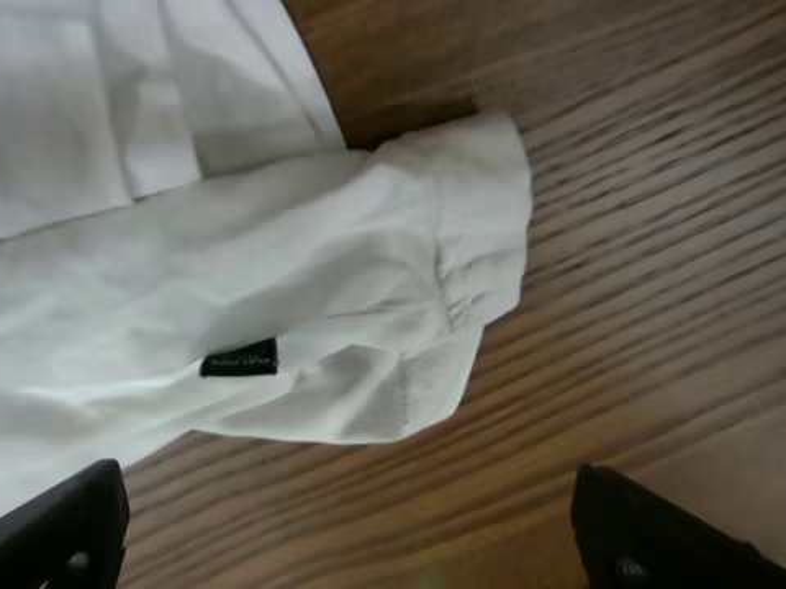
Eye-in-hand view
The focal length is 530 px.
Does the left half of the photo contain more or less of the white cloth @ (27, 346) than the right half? More
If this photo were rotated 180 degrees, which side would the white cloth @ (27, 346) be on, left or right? Right
